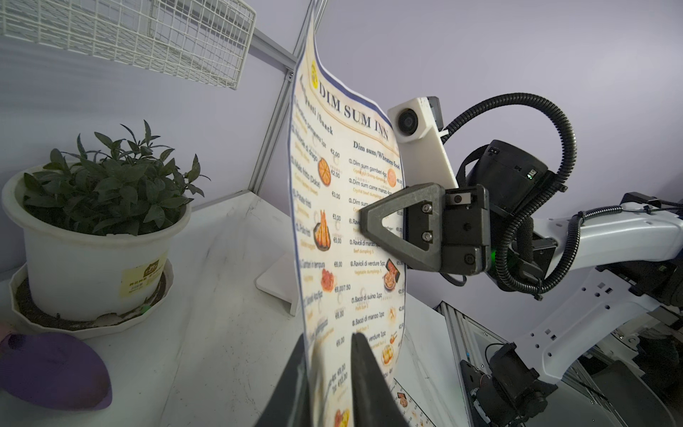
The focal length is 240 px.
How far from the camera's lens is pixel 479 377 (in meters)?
0.551

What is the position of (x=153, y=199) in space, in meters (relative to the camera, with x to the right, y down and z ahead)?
(-0.209, -0.011, 0.274)

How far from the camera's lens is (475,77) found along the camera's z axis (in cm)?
60.1

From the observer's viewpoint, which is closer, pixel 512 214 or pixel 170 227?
pixel 512 214

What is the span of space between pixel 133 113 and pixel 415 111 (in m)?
0.426

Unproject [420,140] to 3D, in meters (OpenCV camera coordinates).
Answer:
(0.075, -0.058, 0.213)

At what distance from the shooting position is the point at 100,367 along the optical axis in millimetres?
271

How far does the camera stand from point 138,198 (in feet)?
0.904

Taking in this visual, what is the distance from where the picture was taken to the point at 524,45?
560 millimetres

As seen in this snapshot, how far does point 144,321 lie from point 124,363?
56 millimetres

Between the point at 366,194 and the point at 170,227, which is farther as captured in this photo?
the point at 170,227

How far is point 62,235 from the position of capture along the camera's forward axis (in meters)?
0.228

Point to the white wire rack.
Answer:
[129,33]

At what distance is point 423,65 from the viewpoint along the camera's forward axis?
2.048 feet

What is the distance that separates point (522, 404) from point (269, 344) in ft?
1.451

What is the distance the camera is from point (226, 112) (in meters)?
0.561

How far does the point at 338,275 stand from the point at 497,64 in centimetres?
69.7

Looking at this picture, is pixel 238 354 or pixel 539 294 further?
pixel 238 354
